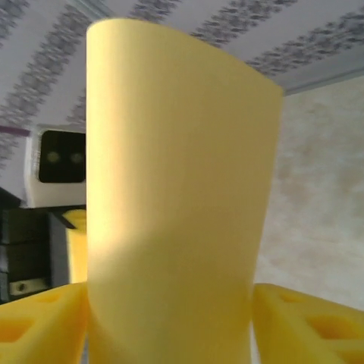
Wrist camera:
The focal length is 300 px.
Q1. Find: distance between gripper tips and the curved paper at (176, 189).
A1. The gap is 39 mm.

